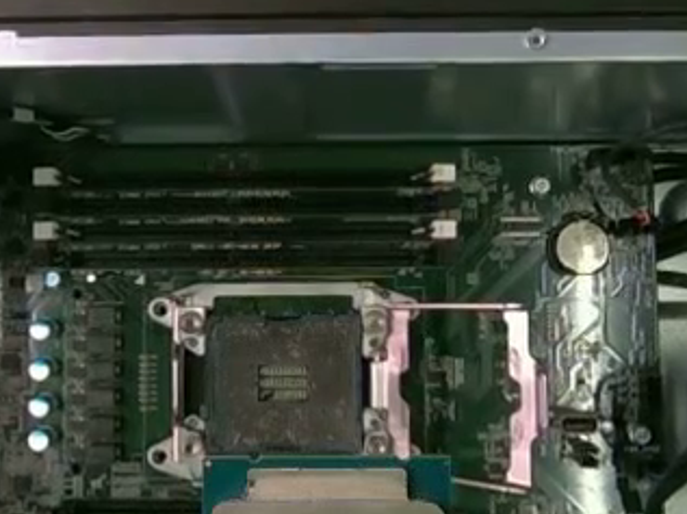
Estimate depth: the point at (415, 361). (in m) No need to be exact. Answer: 0.33
For this image, determine the depth of the point at (458, 365). (in m) No need to be exact. Answer: 0.33
In this picture, how far from the camera is the point at (477, 135) (m)? No need to be exact. Answer: 0.33
From where this photo was taken, how far away is the point at (310, 22) (m)? No need to be exact. Answer: 0.18
depth from camera for the point at (7, 252)
(in m) No need to be exact. Answer: 0.32
Find the distance between the point at (7, 252) and the point at (477, 135). (in m) No need to be exact. Answer: 0.19
